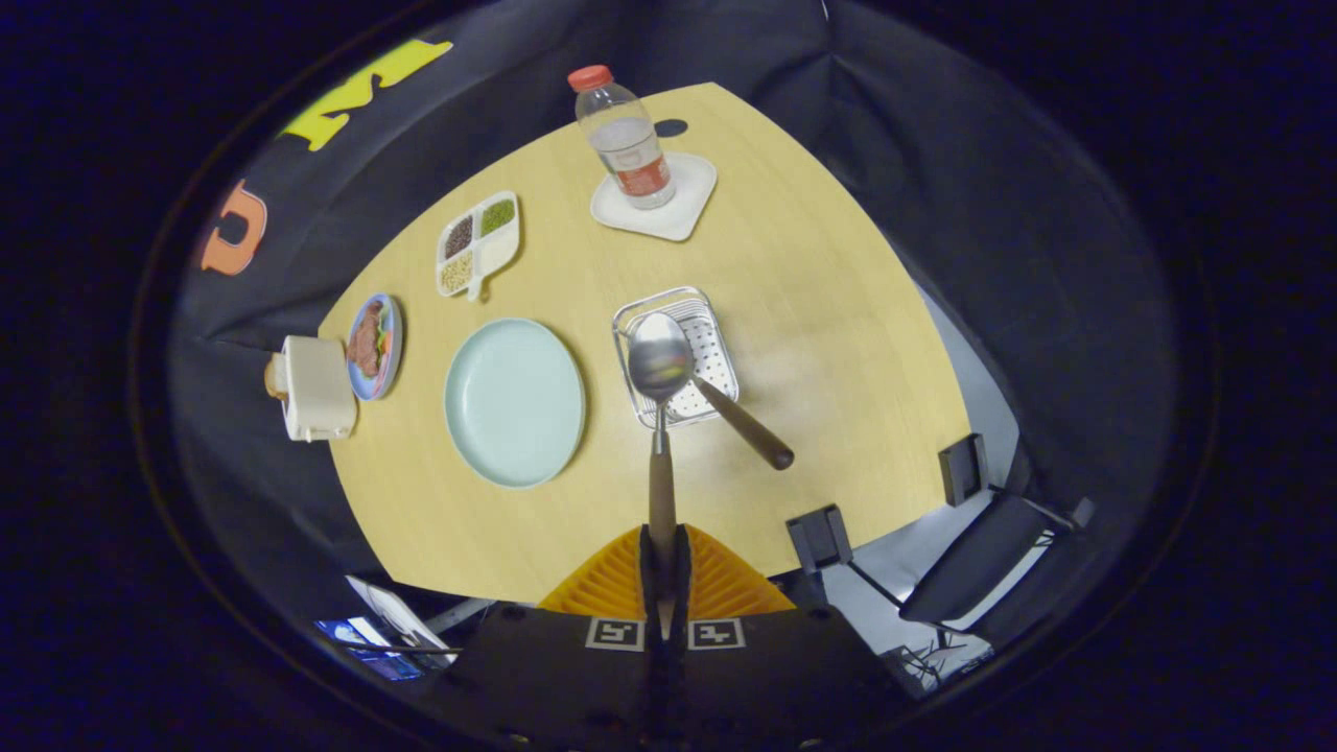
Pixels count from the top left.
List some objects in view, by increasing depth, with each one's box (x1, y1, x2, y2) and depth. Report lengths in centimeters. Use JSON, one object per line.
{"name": "silver metal basket", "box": [612, 286, 741, 429], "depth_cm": 31.9}
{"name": "white divided dish", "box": [590, 151, 718, 241], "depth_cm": 32.8}
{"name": "light blue plate", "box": [444, 319, 585, 489], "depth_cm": 35.6}
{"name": "white divided dish", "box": [435, 191, 520, 301], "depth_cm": 37.3}

